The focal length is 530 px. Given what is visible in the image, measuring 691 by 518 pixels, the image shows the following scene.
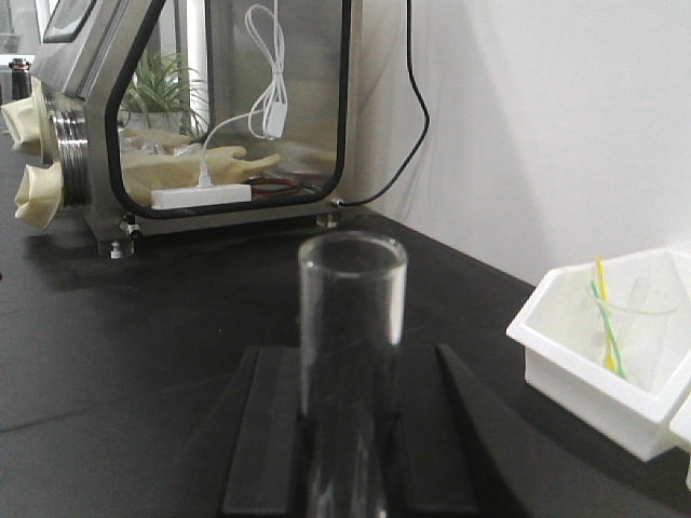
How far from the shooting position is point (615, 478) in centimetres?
42.7

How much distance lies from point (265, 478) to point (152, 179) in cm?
91.6

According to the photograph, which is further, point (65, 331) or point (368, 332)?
point (65, 331)

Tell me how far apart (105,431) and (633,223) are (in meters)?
0.62

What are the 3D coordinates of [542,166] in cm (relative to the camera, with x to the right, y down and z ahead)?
(28.8, -11.0, 78.1)

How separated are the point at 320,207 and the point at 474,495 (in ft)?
2.92

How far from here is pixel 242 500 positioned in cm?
7.1

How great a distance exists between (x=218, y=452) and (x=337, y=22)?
0.91 metres

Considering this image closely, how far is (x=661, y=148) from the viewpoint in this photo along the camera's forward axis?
2.065 feet

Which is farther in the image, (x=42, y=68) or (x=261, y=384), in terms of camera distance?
(x=42, y=68)

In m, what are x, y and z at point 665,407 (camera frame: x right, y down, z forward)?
(0.242, 0.125, 0.406)

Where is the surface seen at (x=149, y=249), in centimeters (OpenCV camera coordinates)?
(-30.5, 1.2, 83.9)

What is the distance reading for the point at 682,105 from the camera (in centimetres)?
60.6

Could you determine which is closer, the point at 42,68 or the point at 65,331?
the point at 65,331

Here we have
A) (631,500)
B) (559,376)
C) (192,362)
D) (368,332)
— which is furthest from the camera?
(192,362)

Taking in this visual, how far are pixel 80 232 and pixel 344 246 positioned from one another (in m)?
0.91

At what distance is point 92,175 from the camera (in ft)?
2.50

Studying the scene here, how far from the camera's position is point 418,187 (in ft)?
3.39

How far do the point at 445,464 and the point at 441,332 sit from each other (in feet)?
1.89

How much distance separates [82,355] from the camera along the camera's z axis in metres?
0.55

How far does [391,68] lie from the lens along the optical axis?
1.03 m

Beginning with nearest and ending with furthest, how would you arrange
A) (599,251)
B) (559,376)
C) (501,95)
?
(559,376) < (599,251) < (501,95)

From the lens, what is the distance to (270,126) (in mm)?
890
